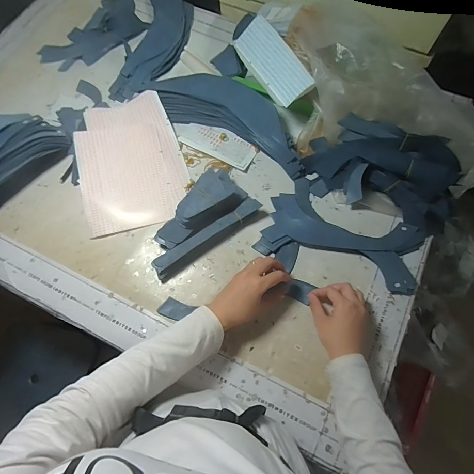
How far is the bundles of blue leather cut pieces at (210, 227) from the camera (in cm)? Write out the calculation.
Edges: (152, 266), (240, 187)
Actual size ~ 19.7 cm
Apparent size = sqrt((240 - 152)**2 + (266 - 187)**2) = 118 px
Focal length ~ 320 px
Distance from the camera = focal length * actual size / apparent size = 320 * 19.7 / 118 = 53.4 cm
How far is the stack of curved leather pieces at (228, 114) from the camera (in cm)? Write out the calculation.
Edges: (146, 87), (299, 161)
Actual size ~ 32.5 cm
Apparent size = sqrt((299 - 146)**2 + (161 - 87)**2) = 170 px
Distance from the camera = focal length * actual size / apparent size = 320 * 32.5 / 170 = 61.2 cm
